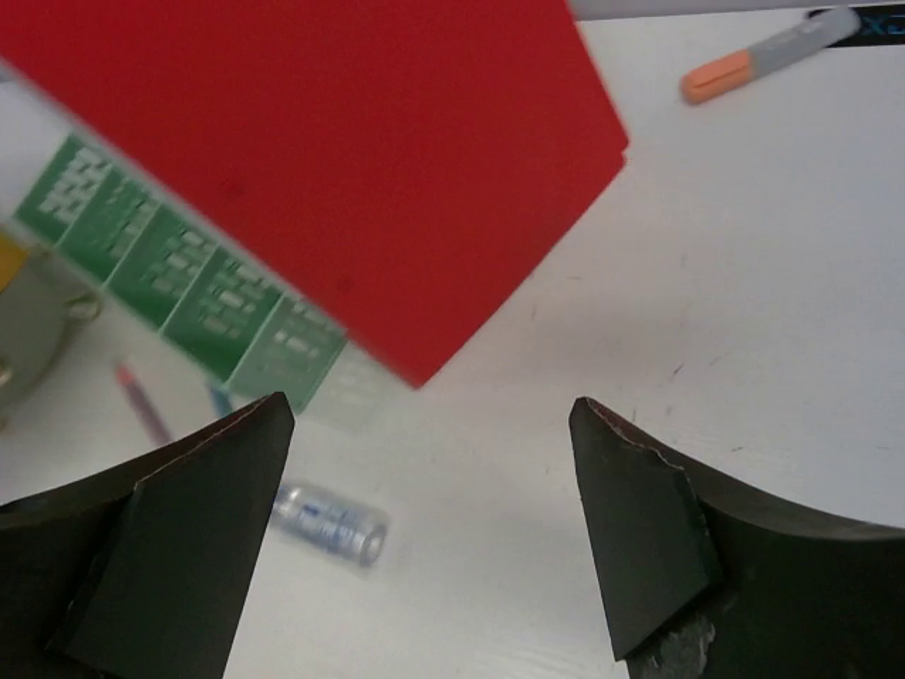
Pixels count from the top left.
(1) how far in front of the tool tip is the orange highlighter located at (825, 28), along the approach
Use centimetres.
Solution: 35.1
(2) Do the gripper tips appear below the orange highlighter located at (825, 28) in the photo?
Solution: yes
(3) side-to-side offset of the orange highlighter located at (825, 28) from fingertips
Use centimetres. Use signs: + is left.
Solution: -27.4
